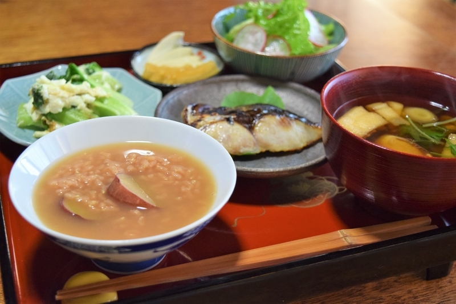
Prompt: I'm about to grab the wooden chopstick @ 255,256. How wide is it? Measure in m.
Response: About 0.008 m

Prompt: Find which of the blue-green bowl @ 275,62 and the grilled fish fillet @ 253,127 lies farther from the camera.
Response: The blue-green bowl

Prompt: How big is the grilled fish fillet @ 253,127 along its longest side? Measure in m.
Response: About 0.095 m

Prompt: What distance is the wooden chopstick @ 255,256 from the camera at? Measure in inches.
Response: About 12.8 in

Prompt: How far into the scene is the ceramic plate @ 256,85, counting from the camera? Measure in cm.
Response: About 48.1 cm

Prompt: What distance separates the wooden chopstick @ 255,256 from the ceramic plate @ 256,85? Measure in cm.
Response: About 19.1 cm

